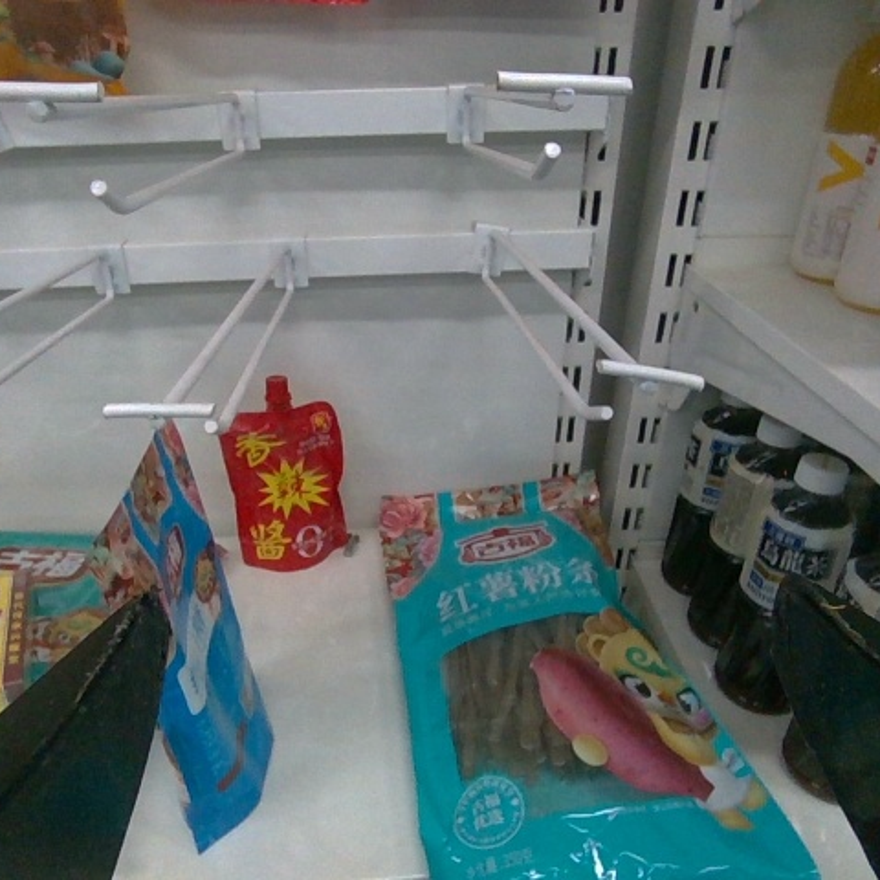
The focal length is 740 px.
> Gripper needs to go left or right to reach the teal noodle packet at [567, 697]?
Right.
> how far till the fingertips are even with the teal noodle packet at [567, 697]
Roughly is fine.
Around 24 centimeters.
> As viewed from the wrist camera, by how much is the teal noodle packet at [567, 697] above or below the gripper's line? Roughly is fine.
29 centimeters down.
